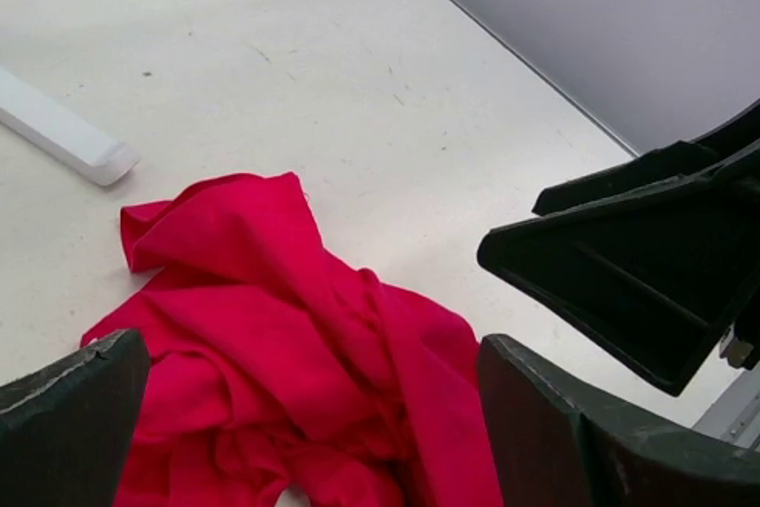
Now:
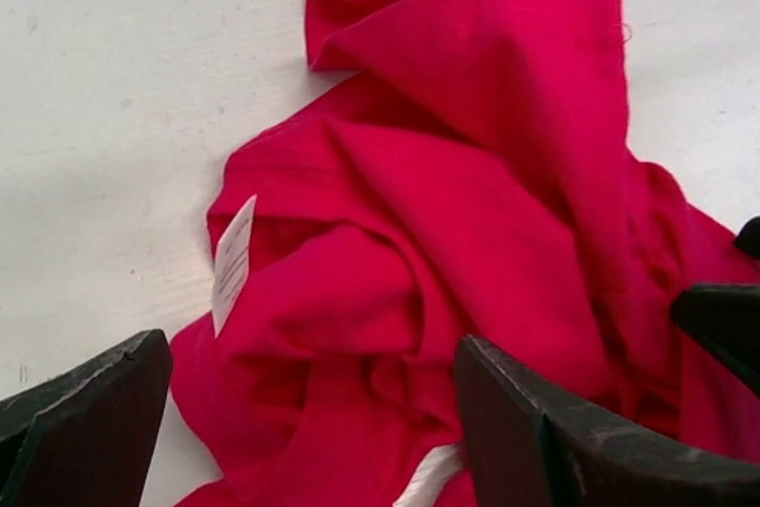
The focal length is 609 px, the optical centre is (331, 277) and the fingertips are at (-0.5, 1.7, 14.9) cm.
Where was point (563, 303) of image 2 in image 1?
[315, 357]
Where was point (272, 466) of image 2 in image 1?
out of view
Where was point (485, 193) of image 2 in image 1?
[252, 307]
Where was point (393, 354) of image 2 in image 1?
[219, 428]
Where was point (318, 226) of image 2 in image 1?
[154, 360]
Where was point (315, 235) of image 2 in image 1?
[153, 365]
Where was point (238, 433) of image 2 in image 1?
out of view
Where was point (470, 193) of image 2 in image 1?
[242, 310]
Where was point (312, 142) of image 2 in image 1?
[138, 311]
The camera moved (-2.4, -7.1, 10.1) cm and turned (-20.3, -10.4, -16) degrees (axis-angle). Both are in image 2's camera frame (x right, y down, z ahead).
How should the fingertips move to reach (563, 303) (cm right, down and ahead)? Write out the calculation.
In image 1: (315, 357)
Lens distortion: small
Without the rotation = (315, 357) rotated by (20.3, 10.4, 16) degrees = (435, 149)
Disparity in y = 149 - 303 = -154 px
Pixels from centre = 149 - 277 = -128 px
Depth = (focal length * move down - pixels from centre * move ahead) / disparity = (609 * (-7.1) - (-128) * 10.1) / (-154) = (-4323.9 - (-1292.8)) / (-154) = -3031.1 / (-154) = 19.7 cm
Right of the camera = (x - centre x) * depth / focal length = (563 - 331) * 19.7 / 609 = 7.5 cm
Down from the camera = (y - centre y) * depth / focal length = (303 - 277) * 19.7 / 609 = 0.8 cm
From the fingertips = (right, down, depth) - fingertips = (7.5, 0.8, 19.7) - (-0.5, 1.7, 14.9) = (8.0, -0.9, 4.8) cm
Would closing now pinch that exact spot? no
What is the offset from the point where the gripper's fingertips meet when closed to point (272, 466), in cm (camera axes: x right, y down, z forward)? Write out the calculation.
In image 1: out of view, so can't triangulate
Depth ~ 22.8 cm
Right of the camera = (x - centre x) * depth / focal length = (272 - 331) * 22.8 / 609 = -2.2 cm
Down from the camera = (y - centre y) * depth / focal length = (466 - 277) * 22.8 / 609 = 7.1 cm
From the fingertips = (right, down, depth) - fingertips = (-2.2, 7.1, 22.8) - (-0.5, 1.7, 14.9) = (-1.7, 5.4, 7.9) cm
Would closing now pinch that exact spot? no
